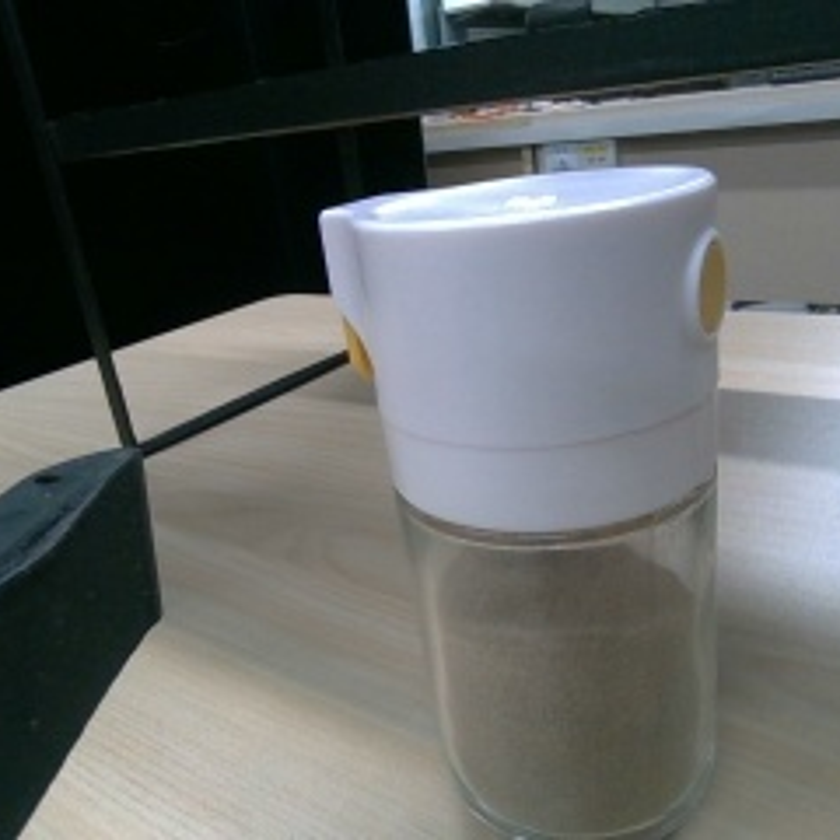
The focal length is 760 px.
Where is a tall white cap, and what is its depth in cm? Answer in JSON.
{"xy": [530, 288], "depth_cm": 10.7}
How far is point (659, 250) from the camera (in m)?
0.109
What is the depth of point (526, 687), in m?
0.140
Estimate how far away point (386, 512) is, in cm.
31.0
